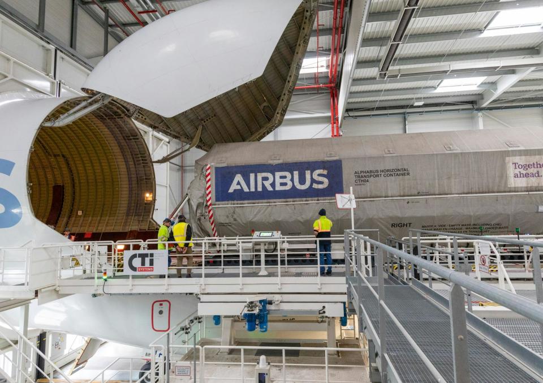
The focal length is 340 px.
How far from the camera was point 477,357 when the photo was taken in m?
3.29

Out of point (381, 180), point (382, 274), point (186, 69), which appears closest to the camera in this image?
point (382, 274)

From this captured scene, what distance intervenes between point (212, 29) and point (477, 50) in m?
16.2

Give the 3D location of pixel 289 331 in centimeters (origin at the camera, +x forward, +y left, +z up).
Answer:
(1089, -58, -444)

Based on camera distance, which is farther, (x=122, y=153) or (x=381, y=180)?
(x=122, y=153)

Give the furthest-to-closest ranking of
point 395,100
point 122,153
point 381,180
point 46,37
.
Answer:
point 395,100, point 46,37, point 122,153, point 381,180

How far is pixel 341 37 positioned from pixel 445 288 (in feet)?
60.7

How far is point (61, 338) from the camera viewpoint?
850 inches

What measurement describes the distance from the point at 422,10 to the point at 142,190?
46.2ft

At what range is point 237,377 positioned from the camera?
859cm

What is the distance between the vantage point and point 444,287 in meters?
8.67

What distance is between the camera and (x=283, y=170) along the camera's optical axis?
10.9 meters

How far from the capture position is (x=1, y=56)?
14156 mm

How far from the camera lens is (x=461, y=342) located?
163 cm

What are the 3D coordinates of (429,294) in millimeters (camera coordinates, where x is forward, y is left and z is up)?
(5926, -2722, -1779)

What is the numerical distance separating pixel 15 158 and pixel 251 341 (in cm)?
883

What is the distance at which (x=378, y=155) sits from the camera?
10734 mm

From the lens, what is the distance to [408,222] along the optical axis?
1057cm

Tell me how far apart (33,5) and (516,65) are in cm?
2326

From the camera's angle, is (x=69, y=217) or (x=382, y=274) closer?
(x=382, y=274)

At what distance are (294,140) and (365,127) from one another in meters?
17.4

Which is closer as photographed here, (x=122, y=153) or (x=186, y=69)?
(x=186, y=69)

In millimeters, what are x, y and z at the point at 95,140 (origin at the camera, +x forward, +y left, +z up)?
(13047, 6681, 1958)
